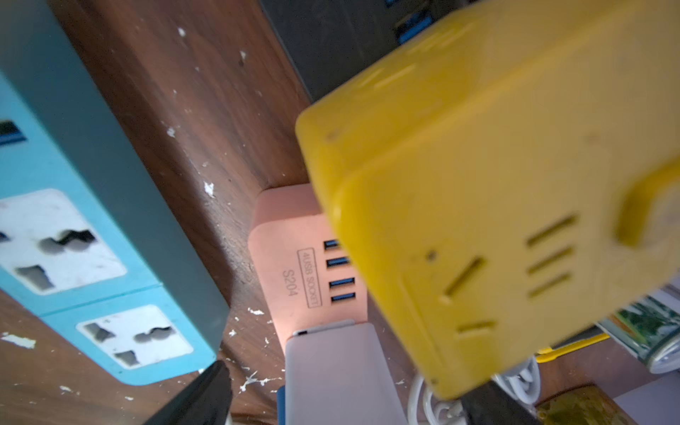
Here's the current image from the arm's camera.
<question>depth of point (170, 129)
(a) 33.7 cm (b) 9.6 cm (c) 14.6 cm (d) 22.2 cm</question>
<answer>(b) 9.6 cm</answer>
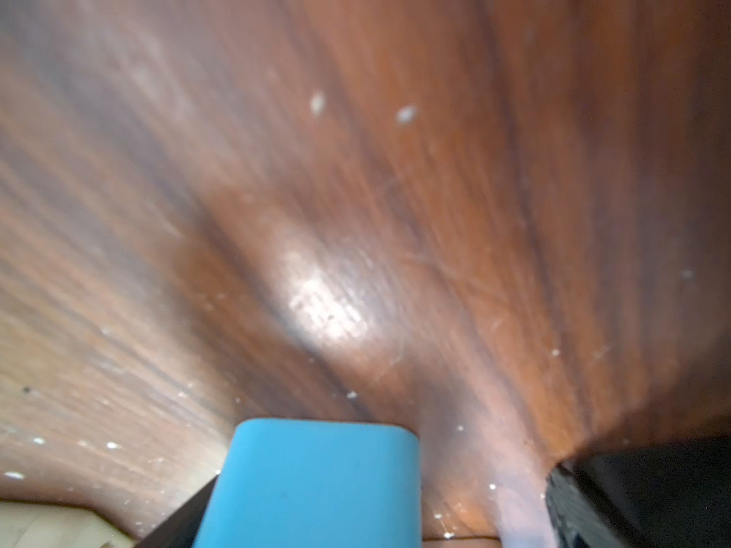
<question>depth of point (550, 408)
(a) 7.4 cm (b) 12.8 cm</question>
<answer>(a) 7.4 cm</answer>
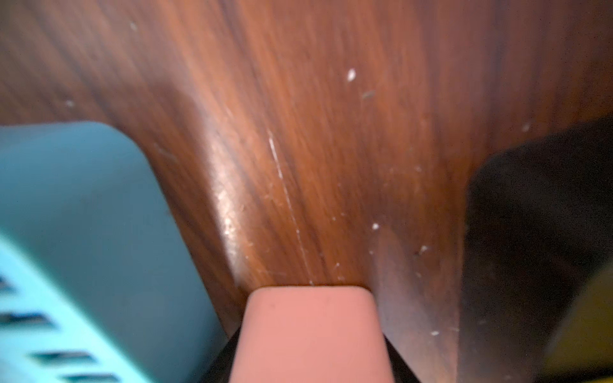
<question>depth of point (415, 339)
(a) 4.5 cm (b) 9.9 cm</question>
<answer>(b) 9.9 cm</answer>
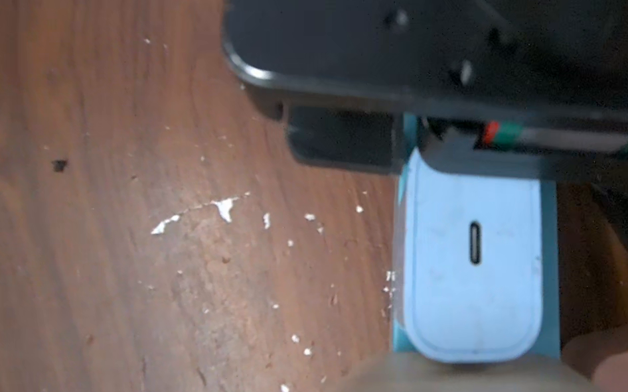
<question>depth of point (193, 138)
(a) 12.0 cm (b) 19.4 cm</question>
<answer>(b) 19.4 cm</answer>
